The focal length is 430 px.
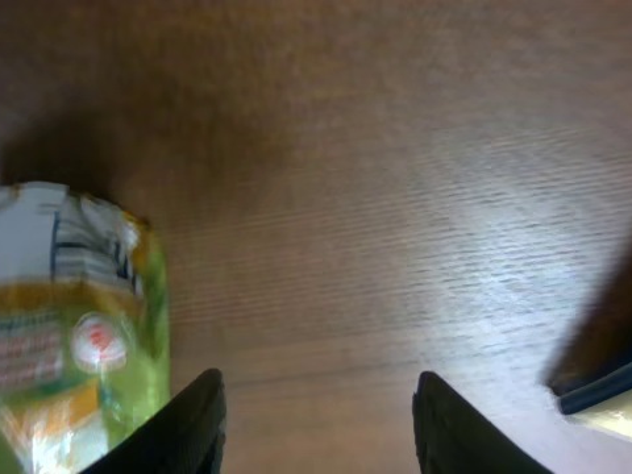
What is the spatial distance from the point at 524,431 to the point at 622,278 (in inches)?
3.15

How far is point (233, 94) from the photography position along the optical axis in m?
0.12

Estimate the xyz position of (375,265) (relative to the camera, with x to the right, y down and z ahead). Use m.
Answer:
(0.020, 0.009, 0.143)

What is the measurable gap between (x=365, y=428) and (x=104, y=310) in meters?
0.12

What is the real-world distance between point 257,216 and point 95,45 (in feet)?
0.20

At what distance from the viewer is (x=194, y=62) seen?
11.2 cm

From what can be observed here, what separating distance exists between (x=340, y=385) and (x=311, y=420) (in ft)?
0.07

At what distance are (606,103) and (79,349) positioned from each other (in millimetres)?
158

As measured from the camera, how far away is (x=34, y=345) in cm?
9.4

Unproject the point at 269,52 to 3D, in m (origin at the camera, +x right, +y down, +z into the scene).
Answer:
(-0.012, -0.049, 0.112)

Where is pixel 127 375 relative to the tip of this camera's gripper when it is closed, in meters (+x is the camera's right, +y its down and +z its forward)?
(-0.048, 0.000, 0.012)

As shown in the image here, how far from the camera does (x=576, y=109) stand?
12.5cm

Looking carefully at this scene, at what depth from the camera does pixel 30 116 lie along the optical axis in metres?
0.11

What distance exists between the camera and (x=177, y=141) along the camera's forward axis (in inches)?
4.74

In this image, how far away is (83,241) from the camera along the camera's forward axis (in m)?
0.10

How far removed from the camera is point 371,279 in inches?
5.72

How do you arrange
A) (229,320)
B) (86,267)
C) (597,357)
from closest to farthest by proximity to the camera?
(86,267), (229,320), (597,357)

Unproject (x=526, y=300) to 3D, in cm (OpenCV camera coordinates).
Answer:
(7.7, 2.3, 15.5)

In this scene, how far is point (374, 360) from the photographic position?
0.16m

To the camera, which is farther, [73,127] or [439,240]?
[439,240]

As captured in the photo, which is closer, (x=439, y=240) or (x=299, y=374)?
(x=439, y=240)

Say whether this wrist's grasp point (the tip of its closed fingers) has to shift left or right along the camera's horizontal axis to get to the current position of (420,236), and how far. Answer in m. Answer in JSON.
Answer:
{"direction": "right", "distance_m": 0.034}

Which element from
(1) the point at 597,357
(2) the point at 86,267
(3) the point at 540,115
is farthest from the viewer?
(1) the point at 597,357

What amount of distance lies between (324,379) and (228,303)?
0.05 meters

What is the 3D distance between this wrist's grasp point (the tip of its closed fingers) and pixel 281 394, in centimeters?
7.6

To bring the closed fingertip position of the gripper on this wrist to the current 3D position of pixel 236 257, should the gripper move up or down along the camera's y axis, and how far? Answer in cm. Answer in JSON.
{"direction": "up", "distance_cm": 2.8}
